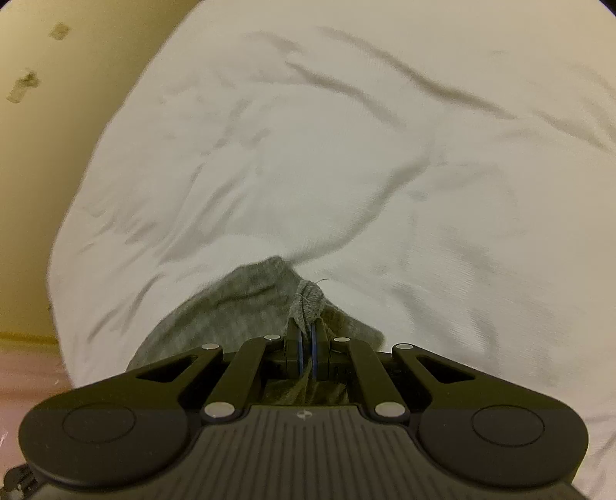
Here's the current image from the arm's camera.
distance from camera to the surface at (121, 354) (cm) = 40
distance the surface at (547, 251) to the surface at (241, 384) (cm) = 23
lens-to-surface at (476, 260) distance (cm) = 19
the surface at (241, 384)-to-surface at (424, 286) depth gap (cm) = 14
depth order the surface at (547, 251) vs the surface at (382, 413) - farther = surface at (547, 251)
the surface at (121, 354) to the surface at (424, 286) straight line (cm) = 47
